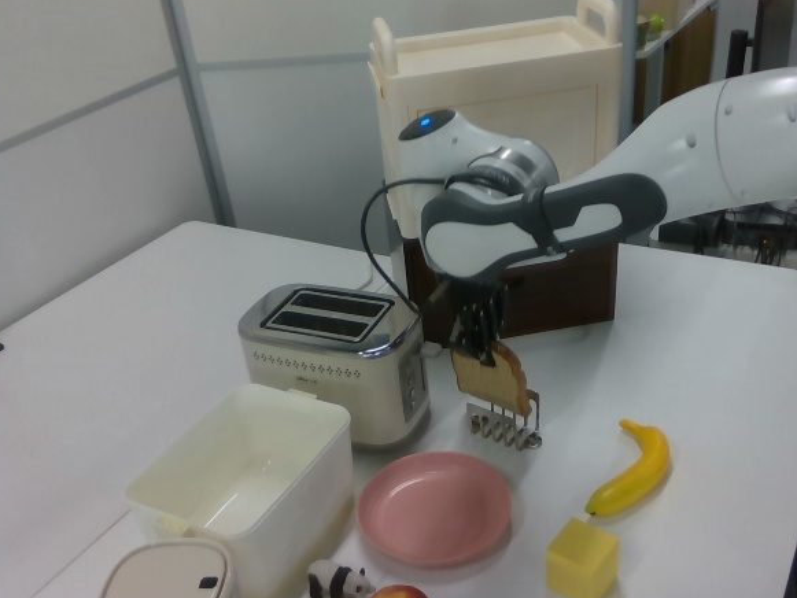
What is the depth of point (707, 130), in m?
0.697
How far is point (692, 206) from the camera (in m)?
0.733
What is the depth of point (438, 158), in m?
0.897
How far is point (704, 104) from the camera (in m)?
0.706
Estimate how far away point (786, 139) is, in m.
0.657
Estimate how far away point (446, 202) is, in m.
0.823
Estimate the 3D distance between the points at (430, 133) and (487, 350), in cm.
32.1
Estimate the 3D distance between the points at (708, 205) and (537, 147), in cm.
22.1
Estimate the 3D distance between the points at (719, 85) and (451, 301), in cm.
42.1
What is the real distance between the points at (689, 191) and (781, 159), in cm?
8.0
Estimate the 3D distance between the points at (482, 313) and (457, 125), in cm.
25.4
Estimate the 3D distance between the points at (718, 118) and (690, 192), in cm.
6.6
